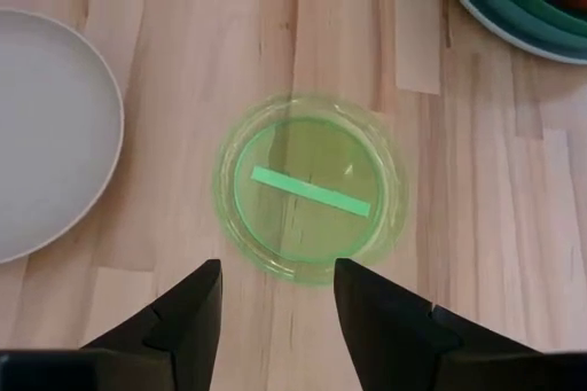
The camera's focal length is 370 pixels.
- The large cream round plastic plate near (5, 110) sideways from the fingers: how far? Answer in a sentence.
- The lateral shift required before the jaws line up with the large cream round plastic plate near (5, 110) is 20.1 cm to the left.
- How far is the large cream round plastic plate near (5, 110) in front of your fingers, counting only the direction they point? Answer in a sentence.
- The forward offset of the large cream round plastic plate near (5, 110) from the gripper's fingertips along the gripper's pointing direction is 20.1 cm.
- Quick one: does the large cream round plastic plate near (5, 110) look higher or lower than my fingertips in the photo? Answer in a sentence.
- The large cream round plastic plate near (5, 110) is higher in the photo.
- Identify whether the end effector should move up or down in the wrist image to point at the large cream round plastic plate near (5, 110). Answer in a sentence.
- To point right at the large cream round plastic plate near (5, 110), the image-frame shift for the gripper is up.
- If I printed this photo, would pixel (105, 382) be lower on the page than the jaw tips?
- Yes.
